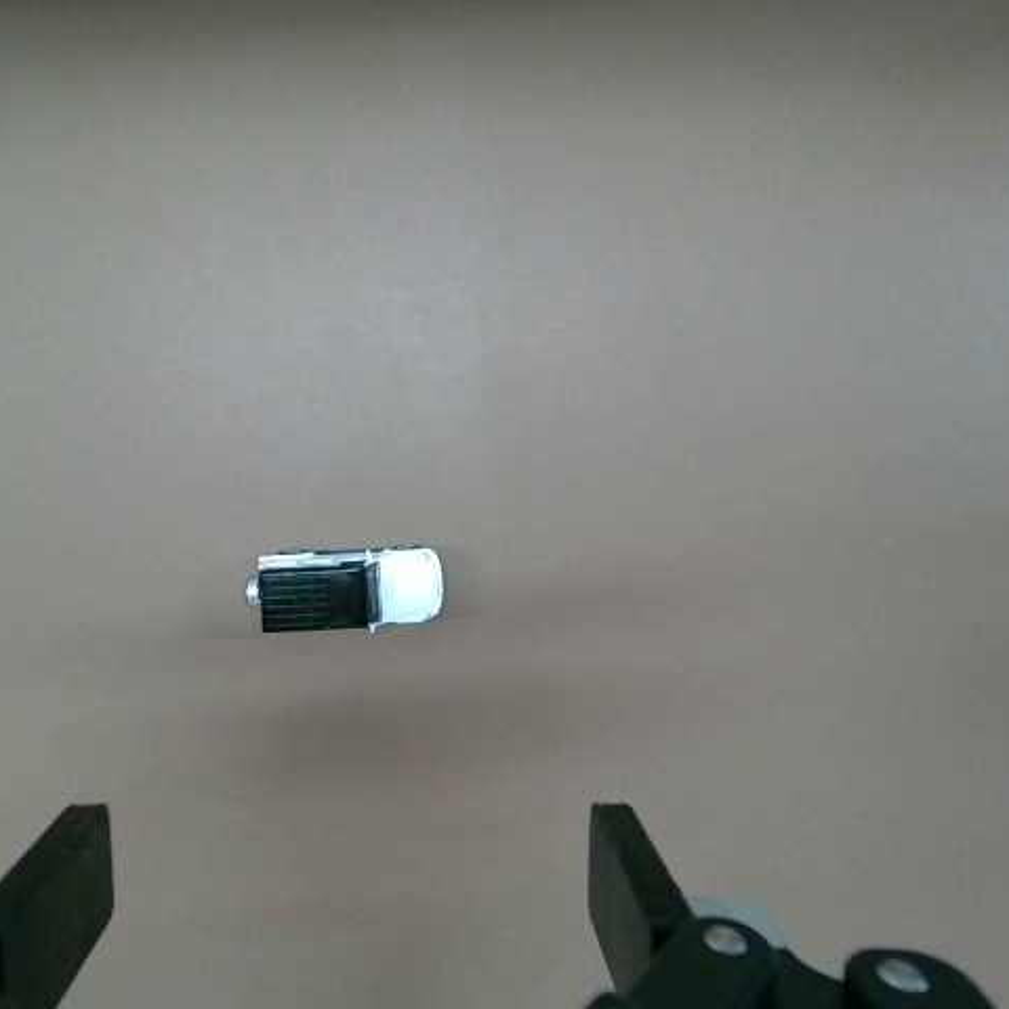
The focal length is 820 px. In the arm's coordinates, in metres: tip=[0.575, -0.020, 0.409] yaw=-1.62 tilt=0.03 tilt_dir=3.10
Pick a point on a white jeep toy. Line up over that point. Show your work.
White jeep toy: pixel (347, 593)
Spot straight below the gripper: (389, 535)
Offset right in the picture ~ -0.027 m
Offset up in the picture ~ -0.031 m
Picture right, in the arm's axes = (cos(yaw), sin(yaw)) = (cos(-1.62), sin(-1.62)) = (-0.049, -0.999)
Picture up, in the arm's axes = (-sin(yaw), cos(yaw)) = (0.999, -0.049)
Move = offset right * picture right + offset up * picture up = -0.027 * (-0.049, -0.999) + (-0.031) * (0.999, -0.049) = (-0.030, 0.028) m
New position = tip + move = (0.575, -0.020) + (-0.030, 0.028) = (0.545, 0.008) m
Distance to move = sqrt((-0.030)**2 + 0.028**2) = 0.041 m
Already lined up (within 0.02 m)? 0.041 >= 0.02, so no
